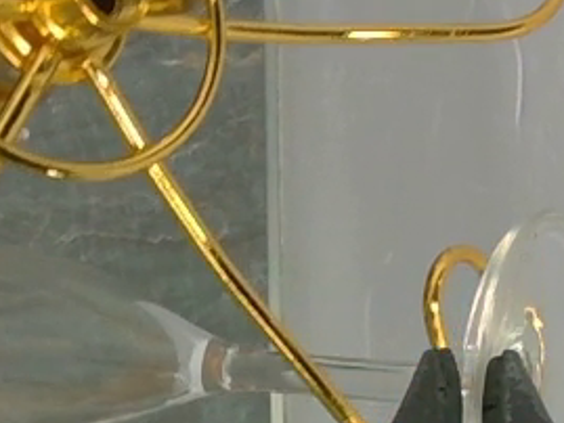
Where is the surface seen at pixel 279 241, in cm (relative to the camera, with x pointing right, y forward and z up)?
(0.1, 58.6, -1.9)

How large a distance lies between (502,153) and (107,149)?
0.212 metres

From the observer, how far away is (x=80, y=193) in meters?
0.508

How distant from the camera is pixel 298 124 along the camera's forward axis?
23.48 inches

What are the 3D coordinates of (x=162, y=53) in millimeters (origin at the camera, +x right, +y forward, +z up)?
(-63, 544, 89)

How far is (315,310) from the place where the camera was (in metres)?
0.584

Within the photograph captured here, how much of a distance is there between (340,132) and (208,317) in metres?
0.143

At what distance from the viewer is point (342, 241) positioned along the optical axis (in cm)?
58.2

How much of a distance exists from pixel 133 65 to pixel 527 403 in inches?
17.64

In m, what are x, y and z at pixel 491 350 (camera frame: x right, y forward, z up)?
(0.033, 0.139, -0.022)

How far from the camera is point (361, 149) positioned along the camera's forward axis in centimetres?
57.6

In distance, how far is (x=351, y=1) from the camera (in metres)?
0.595

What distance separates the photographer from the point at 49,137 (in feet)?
1.644

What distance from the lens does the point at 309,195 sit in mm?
591

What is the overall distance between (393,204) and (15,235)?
0.682 feet

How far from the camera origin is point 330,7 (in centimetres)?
60.8
